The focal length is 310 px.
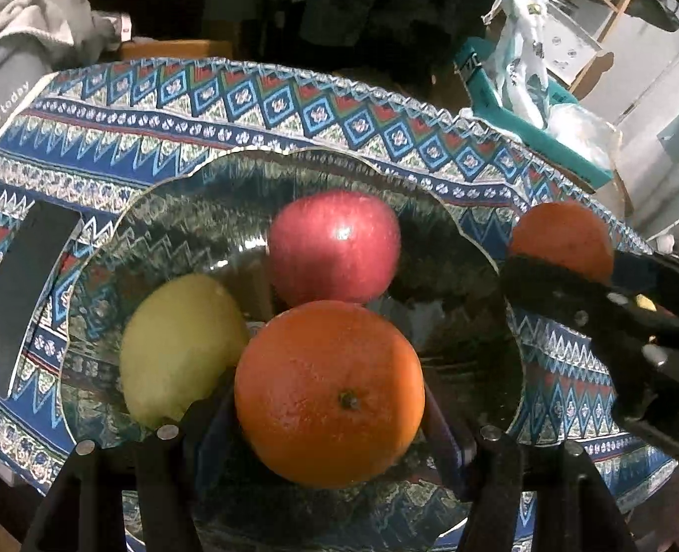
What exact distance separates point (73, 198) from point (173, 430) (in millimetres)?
237

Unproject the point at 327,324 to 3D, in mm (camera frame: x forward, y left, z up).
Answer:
(90, 4, -14)

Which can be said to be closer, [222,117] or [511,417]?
[511,417]

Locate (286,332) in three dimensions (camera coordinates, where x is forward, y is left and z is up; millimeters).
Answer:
(90, 16, -17)

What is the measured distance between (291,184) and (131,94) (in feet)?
0.662

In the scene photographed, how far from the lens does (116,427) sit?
0.419 feet

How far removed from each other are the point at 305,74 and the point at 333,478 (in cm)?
30.4

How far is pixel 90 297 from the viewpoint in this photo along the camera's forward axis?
131 millimetres

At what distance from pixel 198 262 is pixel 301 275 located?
0.293 feet

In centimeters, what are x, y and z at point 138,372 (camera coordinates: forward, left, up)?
(10.3, 8.4, -3.9)

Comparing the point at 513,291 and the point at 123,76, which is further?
the point at 123,76

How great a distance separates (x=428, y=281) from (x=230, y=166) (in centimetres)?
15.0

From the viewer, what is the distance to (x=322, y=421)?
0.075 m

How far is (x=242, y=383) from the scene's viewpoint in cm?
8.5

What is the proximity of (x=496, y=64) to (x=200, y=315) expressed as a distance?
58.4 centimetres

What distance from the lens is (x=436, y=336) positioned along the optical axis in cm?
18.1

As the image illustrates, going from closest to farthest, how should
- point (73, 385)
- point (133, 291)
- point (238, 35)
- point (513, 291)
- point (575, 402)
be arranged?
point (513, 291), point (73, 385), point (133, 291), point (575, 402), point (238, 35)

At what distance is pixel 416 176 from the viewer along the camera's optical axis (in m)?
0.244

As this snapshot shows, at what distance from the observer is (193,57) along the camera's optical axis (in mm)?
510

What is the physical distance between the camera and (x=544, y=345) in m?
0.194

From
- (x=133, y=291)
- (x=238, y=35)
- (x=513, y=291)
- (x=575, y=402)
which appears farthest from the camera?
(x=238, y=35)

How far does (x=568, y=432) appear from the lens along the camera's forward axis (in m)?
0.188

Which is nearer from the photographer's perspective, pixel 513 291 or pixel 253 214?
pixel 513 291
